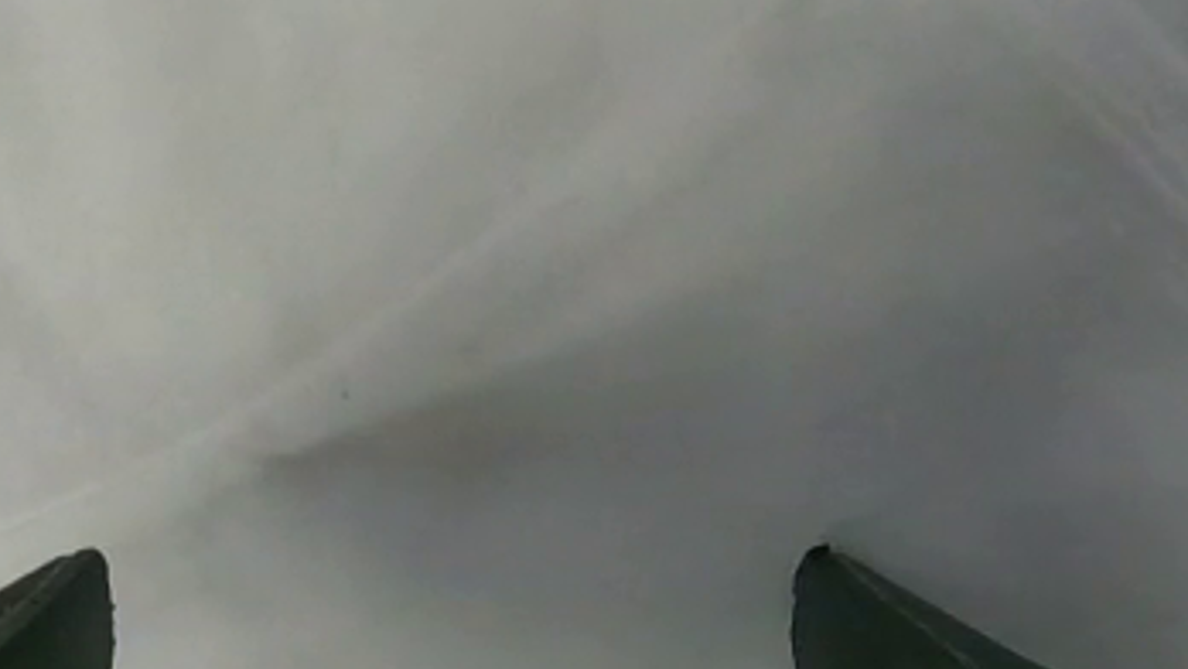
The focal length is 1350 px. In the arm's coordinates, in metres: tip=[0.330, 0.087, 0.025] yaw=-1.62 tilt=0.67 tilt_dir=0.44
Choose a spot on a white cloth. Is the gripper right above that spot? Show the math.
White cloth: at (394, 117)
Going straight down, the gripper lands at: (502, 538)
Error right in the image ≈ -0.012 m
Error up in the image ≈ 0.050 m
Image right, in the arm's axes = (cos(yaw), sin(yaw)) = (cos(-1.62), sin(-1.62)) = (-0.049, -0.999)
Image up, in the arm's axes = (-sin(yaw), cos(yaw)) = (0.999, -0.049)
Move = error right · image right + error up · image up = -0.012 · (-0.049, -0.999) + 0.050 · (0.999, -0.049) = (0.051, 0.010) m
New position = tip + move = (0.330, 0.087) + (0.051, 0.010) = (0.381, 0.097) m
Length of the move = √(0.051² + 0.010²) = 0.052 m
Lined up (within 0.02 m)? 0.052 ≥ 0.02, so no
